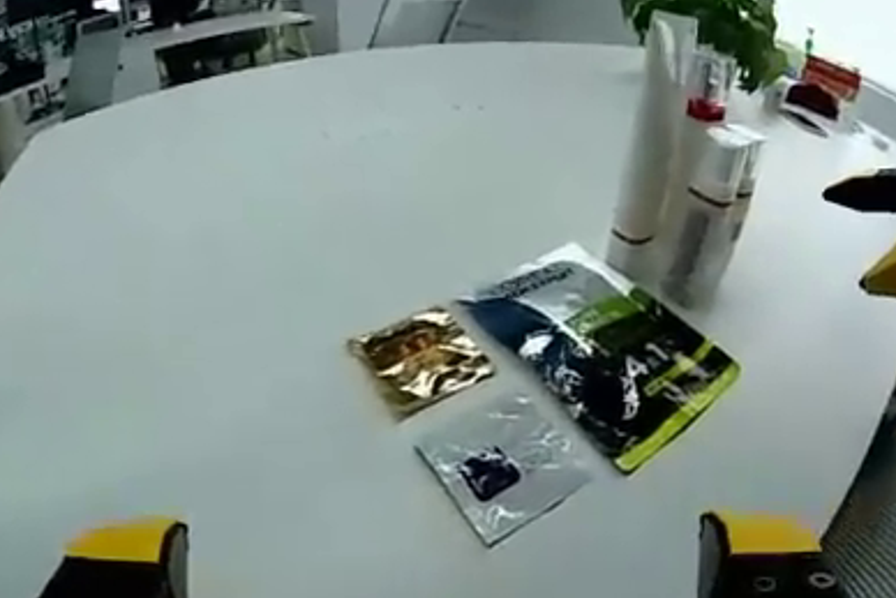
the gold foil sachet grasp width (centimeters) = 6
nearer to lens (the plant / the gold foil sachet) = gold foil sachet
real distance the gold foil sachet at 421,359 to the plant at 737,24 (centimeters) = 97
